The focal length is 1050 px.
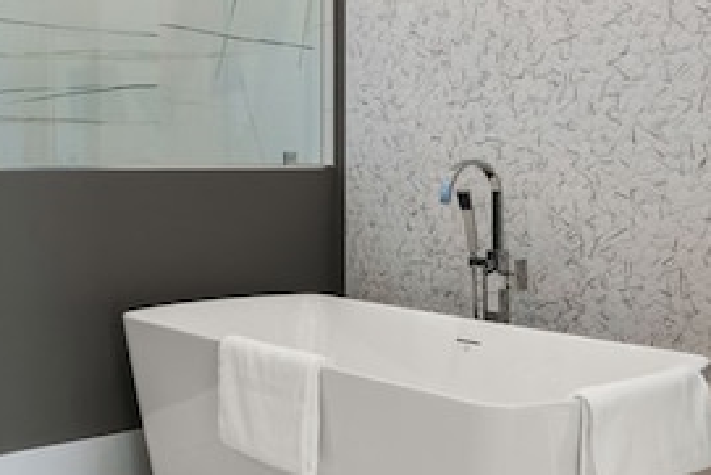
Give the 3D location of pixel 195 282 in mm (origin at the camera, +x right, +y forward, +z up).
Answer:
(-524, 3428, -143)

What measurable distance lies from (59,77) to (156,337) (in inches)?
34.3

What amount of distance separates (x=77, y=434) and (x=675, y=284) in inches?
70.5

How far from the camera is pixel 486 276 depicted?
304 centimetres

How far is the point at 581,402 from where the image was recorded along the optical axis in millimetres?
1968

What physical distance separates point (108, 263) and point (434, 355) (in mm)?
1067

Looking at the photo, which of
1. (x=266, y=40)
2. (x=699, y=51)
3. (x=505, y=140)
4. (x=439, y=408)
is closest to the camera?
(x=439, y=408)

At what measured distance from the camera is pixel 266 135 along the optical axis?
3.65 meters

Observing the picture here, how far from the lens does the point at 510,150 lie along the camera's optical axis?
122 inches

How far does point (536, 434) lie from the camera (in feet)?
6.40

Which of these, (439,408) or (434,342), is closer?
(439,408)

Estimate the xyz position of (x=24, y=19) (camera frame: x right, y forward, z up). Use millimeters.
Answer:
(-994, 3095, 655)

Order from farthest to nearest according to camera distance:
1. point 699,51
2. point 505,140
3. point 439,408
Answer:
point 505,140, point 699,51, point 439,408

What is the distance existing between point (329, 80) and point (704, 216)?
5.14 ft

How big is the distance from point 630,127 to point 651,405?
95 centimetres

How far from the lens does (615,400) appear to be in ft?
6.56

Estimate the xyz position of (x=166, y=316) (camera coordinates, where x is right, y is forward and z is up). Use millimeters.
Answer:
(-543, 3008, -223)

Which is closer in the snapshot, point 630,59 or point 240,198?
point 630,59

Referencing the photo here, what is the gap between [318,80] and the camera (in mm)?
3779

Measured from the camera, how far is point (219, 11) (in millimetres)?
3565

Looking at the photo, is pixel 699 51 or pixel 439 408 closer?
pixel 439 408

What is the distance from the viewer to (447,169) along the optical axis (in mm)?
3324

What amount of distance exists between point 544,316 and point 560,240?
0.74 feet
